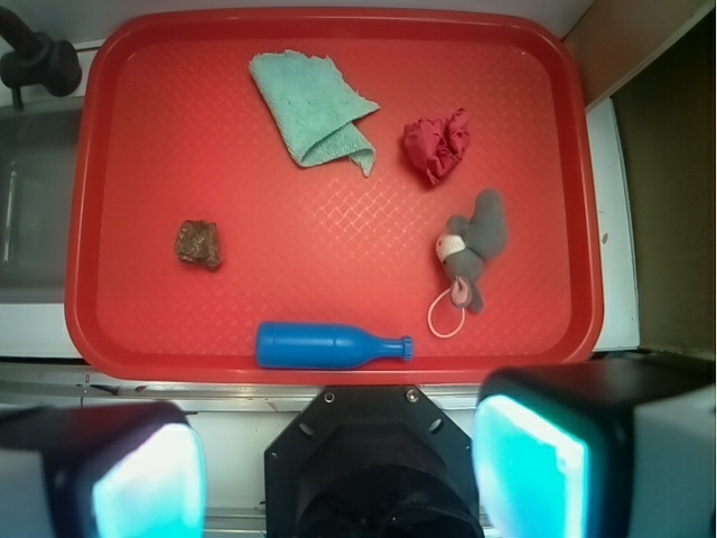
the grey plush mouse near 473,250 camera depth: 0.261 meters
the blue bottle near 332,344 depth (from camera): 0.259 meters
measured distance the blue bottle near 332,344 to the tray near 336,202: 0.112 meters
